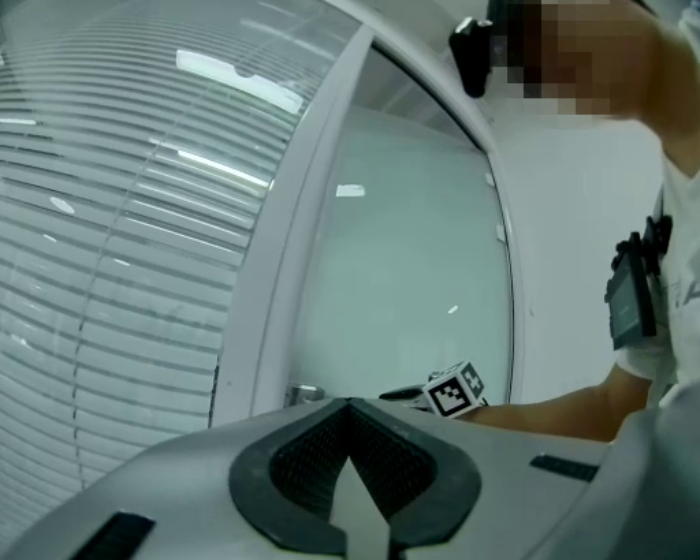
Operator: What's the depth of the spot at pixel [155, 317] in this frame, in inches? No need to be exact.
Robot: 6in
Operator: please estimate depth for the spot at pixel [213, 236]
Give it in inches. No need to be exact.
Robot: 7in
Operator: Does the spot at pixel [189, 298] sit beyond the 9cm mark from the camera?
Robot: yes
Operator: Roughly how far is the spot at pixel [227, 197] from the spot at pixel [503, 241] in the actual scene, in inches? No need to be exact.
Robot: 41in
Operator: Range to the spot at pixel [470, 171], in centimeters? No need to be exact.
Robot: 78cm
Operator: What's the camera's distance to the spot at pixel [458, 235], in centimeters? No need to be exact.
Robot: 58cm
